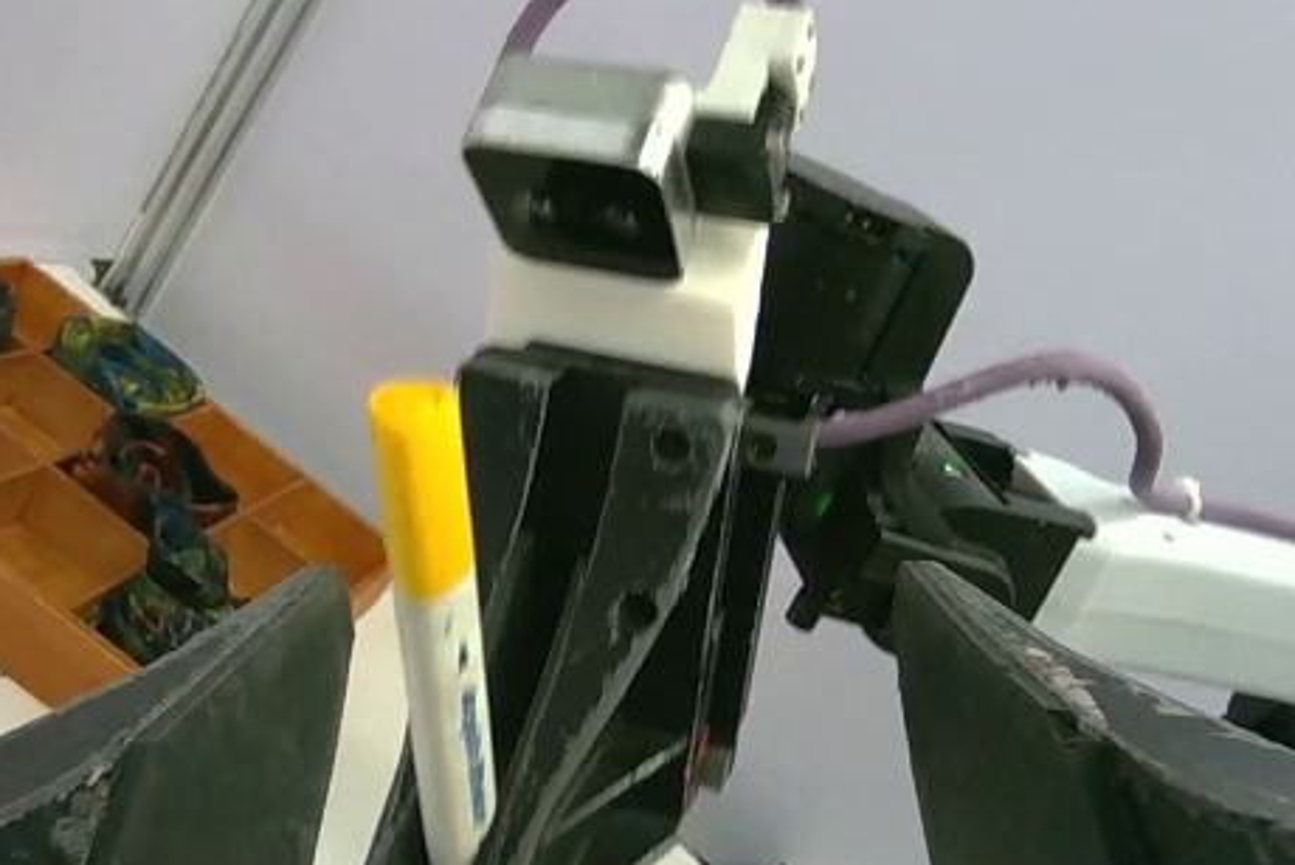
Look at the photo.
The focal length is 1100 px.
Tell me the width of the pen in the real world. Roughly is fine. Write numbers in words.
=> One centimetre
Estimate depth: the pen. Roughly is fine. Write numbers in words.
=> Fifteen centimetres
